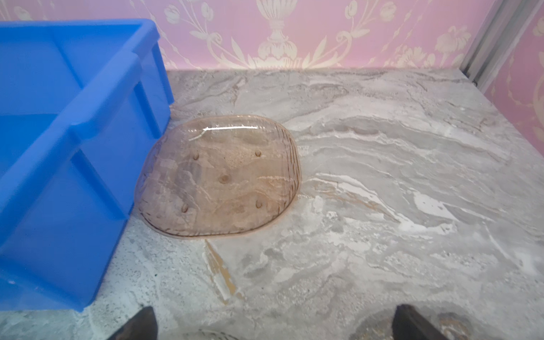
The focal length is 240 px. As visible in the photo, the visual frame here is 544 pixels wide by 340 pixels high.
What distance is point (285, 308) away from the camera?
161mm

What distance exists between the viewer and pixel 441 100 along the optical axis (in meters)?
0.322

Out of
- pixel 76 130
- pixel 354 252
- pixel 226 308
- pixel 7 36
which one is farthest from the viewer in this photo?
pixel 7 36

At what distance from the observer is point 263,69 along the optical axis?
1.408 ft

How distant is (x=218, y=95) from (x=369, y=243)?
0.265 m

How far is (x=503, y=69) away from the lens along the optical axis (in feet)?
1.211

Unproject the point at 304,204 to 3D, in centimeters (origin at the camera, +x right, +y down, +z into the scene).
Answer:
(3.0, 2.9, 21.8)

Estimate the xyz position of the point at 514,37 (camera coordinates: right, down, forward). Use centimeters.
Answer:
(34.5, -17.5, 34.9)

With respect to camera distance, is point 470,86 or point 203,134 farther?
point 470,86

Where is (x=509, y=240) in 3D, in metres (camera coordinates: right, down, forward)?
(0.189, 0.053, 0.189)

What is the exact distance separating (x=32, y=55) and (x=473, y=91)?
21.17 inches

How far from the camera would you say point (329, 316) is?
157mm

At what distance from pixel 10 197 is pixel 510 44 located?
55.1cm

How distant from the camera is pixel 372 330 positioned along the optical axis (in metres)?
0.151

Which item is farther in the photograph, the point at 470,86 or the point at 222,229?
the point at 470,86

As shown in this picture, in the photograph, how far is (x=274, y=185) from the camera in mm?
233

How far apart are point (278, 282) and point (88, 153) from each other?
15.0 centimetres

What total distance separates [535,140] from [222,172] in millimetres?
404

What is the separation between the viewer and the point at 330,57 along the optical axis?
41.3 cm

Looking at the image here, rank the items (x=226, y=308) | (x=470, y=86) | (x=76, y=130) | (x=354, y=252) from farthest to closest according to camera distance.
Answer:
(x=470, y=86)
(x=354, y=252)
(x=226, y=308)
(x=76, y=130)

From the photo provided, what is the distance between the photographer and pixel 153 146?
252 millimetres

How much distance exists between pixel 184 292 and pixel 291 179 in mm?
128

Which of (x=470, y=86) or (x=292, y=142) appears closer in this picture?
(x=292, y=142)
